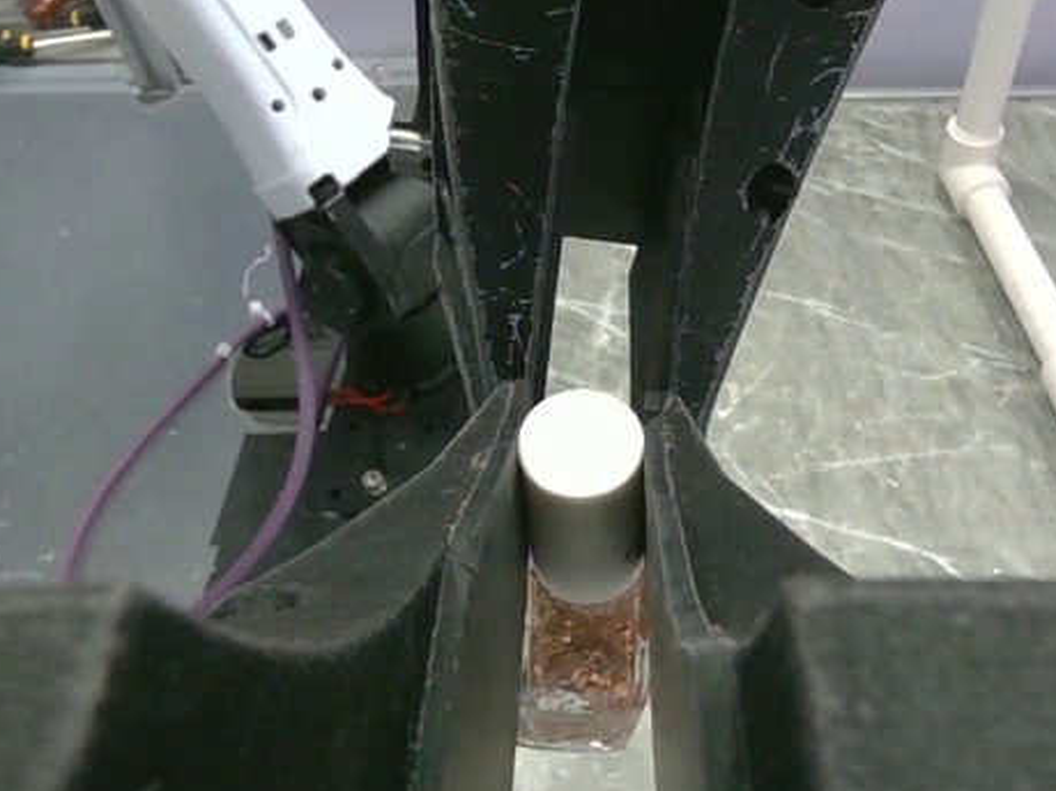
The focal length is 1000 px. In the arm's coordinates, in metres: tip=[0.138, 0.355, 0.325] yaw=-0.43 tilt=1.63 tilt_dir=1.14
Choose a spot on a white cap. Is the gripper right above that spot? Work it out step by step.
White cap: at (583, 438)
Going straight down, the gripper lands: below the image
Error right in the image ≈ 0.002 m
Error up in the image ≈ -0.018 m (measured in the arm's xy plane; from this camera angle, the point appears above the landing spot)
Image right, in the arm's axes = (cos(yaw), sin(yaw)) = (cos(-0.43), sin(-0.43)) = (0.909, -0.417)
Image up, in the arm's axes = (-sin(yaw), cos(yaw)) = (0.417, 0.909)
Move = error right × image right + error up × image up = 0.002 × (0.909, -0.417) + (-0.018) × (0.417, 0.909) = (-0.006, -0.017) m
Goal = tip + move = (0.138, 0.355) + (-0.006, -0.017) = (0.132, 0.338) m
Length of the move = √((-0.006)² + (-0.017)²) = 0.018 m
Lined up (within 0.02 m)? 0.018 < 0.02, so yes
